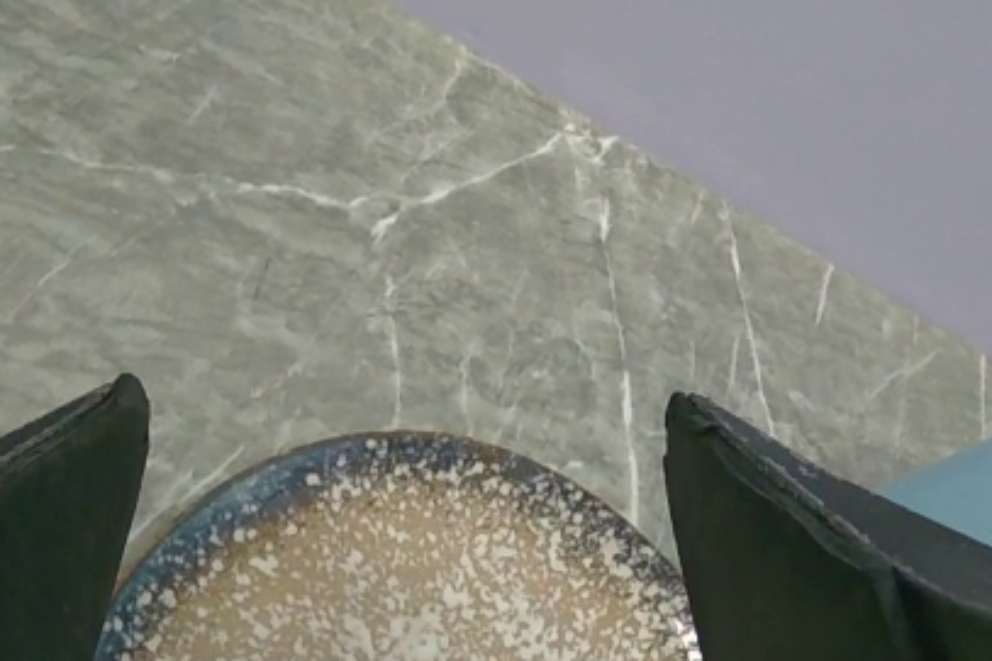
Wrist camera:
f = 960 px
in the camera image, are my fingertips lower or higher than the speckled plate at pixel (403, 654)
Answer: The fingertips are higher in the camera image.
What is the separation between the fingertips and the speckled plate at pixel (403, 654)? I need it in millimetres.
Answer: Close to 205 mm.
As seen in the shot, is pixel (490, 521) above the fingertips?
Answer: No.
